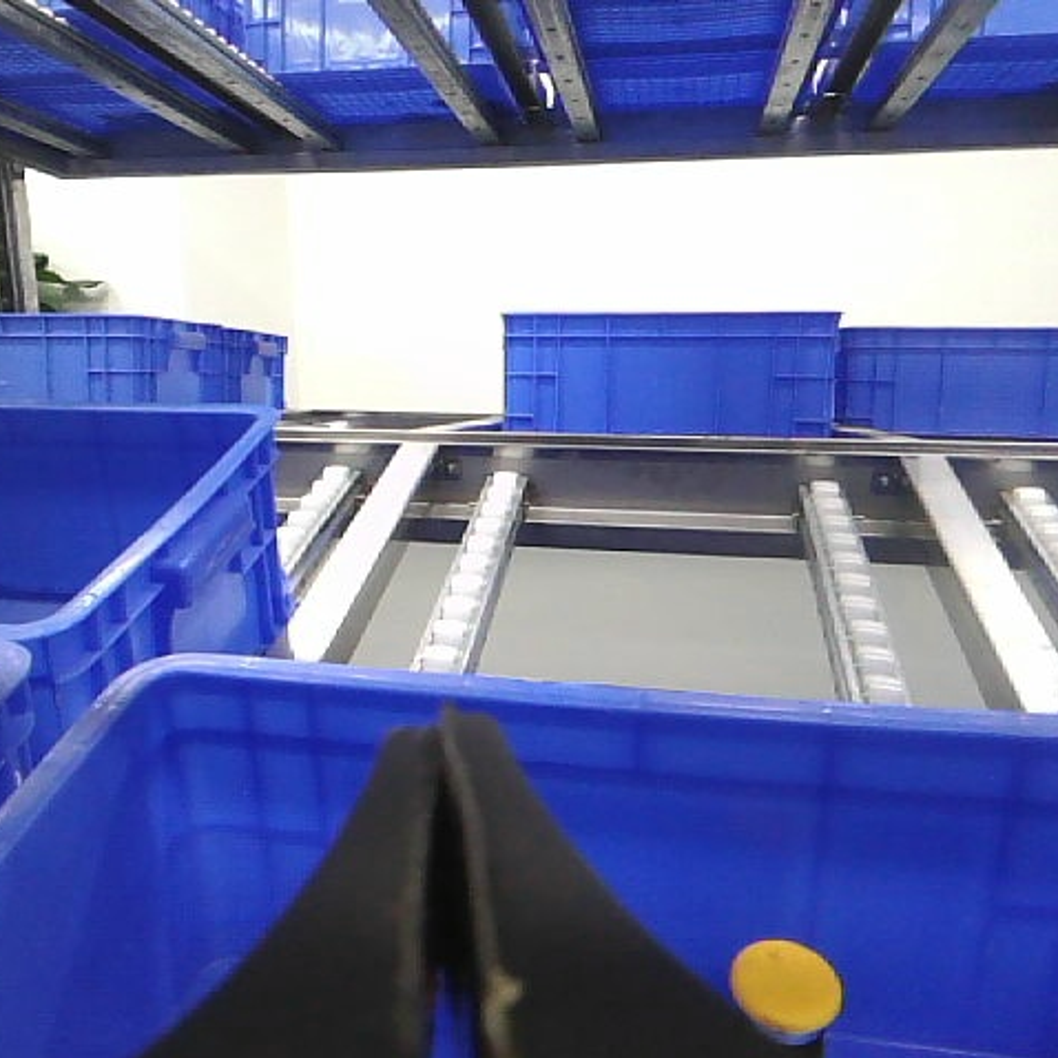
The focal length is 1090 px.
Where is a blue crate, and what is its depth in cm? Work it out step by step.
Location: (636, 375)
Endpoints: (507, 374), (833, 374)
Size in the image = 833 − 507 = 326 px
Actual size ≈ 41.9 cm
Distance from the camera = focal length × actual size / size in the image = 1090 × 41.9 / 326 = 140.1 cm
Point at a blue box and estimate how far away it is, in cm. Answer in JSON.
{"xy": [946, 851], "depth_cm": 41.8}
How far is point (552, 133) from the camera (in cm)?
200.3
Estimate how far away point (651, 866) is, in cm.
44.9
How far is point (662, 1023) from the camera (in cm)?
6.4
